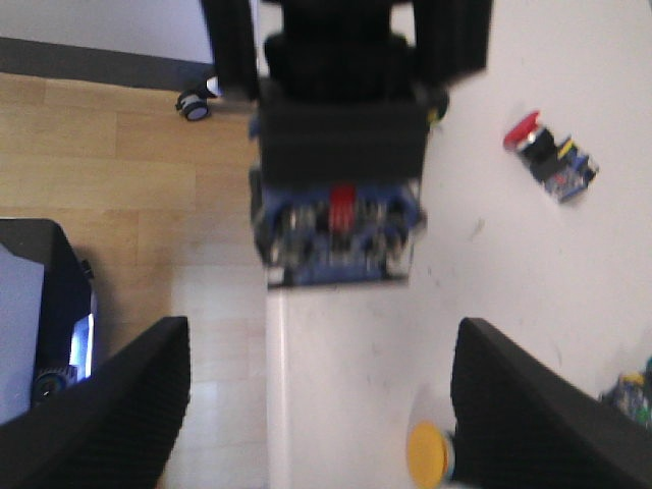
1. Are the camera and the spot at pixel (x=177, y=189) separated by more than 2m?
no
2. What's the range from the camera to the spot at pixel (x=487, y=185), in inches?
17.4in
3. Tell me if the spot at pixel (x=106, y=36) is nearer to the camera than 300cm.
yes
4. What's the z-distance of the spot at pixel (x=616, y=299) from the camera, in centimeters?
44.3cm
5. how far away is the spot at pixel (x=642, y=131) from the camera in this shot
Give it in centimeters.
51.9cm
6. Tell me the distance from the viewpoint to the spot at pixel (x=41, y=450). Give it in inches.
2.5in
